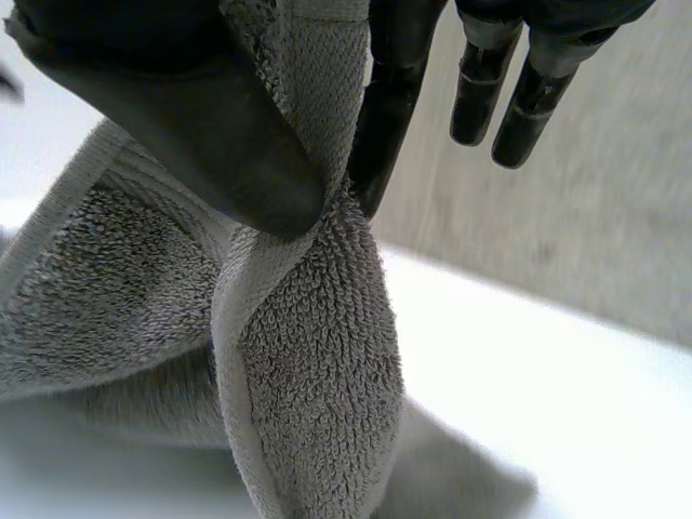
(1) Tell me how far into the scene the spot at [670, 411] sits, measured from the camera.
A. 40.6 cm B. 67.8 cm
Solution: A.
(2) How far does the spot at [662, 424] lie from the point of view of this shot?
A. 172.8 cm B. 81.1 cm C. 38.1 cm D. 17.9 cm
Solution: C.
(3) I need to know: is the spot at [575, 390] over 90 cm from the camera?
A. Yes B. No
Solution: B.
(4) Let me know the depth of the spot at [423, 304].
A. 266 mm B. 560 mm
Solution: B.
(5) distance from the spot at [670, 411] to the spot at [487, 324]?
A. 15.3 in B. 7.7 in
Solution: B.
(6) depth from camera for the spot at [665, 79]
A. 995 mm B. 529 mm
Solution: B.
